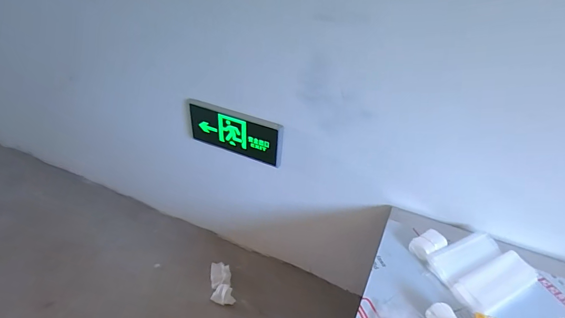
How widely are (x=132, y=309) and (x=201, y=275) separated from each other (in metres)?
0.246

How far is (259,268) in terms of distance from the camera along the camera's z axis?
1.314 meters

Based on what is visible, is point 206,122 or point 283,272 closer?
point 206,122

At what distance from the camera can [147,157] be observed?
1.882 metres

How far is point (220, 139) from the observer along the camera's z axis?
1112 mm

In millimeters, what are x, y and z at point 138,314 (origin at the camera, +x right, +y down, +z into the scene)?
(-478, 515, 1155)

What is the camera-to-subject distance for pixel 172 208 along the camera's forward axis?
160.1 cm

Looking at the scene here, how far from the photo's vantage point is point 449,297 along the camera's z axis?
75.4cm

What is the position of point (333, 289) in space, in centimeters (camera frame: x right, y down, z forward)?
(19.2, 49.4, 131.8)

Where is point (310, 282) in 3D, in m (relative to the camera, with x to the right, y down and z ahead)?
(0.107, 0.470, 1.325)

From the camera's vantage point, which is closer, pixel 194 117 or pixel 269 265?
pixel 194 117

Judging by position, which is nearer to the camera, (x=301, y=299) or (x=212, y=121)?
(x=212, y=121)

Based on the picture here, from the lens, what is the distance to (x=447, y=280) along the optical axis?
780mm

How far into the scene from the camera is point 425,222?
950mm

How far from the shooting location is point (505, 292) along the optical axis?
2.513ft

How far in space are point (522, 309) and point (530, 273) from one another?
0.354 ft

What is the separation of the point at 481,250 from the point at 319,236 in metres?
0.643

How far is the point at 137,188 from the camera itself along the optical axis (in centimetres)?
169.9

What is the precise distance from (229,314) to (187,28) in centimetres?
146.8

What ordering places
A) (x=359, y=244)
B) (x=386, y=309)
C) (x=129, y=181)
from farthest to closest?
(x=129, y=181) > (x=359, y=244) > (x=386, y=309)

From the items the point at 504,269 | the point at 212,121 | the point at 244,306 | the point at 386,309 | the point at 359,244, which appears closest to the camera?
the point at 386,309

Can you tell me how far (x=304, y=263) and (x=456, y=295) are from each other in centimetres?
66.5

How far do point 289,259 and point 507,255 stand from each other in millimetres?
758
